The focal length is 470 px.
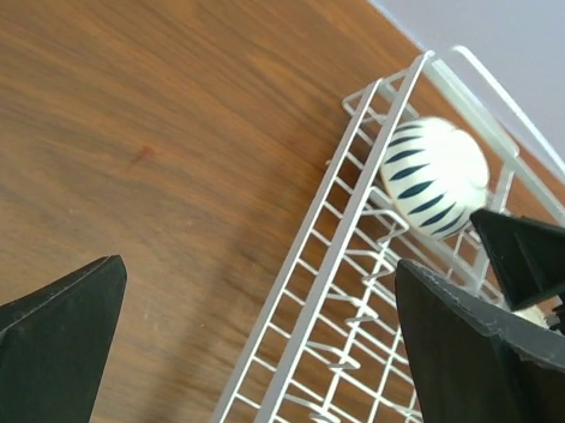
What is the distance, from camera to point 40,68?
31.5cm

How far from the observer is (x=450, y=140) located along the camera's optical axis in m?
0.38

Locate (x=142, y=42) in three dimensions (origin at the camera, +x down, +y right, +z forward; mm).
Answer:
(-132, -109, 358)

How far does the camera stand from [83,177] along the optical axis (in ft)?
1.05

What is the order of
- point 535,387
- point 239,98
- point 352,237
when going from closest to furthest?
point 535,387 → point 239,98 → point 352,237

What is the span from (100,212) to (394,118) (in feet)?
0.73

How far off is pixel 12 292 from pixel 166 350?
10.8cm

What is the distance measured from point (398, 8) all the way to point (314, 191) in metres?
0.25

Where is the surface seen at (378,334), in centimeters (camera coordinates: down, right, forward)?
(11.6, 9.0, 44.5)

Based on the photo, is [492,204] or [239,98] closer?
[239,98]

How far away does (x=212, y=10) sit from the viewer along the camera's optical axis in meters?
0.40

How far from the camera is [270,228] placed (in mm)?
399

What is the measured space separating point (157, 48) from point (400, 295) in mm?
302

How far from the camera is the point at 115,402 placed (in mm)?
313

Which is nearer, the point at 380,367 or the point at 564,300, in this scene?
the point at 564,300

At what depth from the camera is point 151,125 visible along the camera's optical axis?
1.159 feet

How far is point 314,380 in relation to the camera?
400 mm

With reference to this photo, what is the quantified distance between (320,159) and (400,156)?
8.6 cm

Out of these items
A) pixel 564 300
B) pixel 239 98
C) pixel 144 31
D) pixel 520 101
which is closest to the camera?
pixel 564 300

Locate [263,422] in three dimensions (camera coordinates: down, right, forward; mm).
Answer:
(115, -11, 259)

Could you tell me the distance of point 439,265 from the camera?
49.3cm

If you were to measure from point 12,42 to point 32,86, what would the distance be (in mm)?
32

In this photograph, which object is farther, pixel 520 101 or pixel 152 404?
pixel 520 101
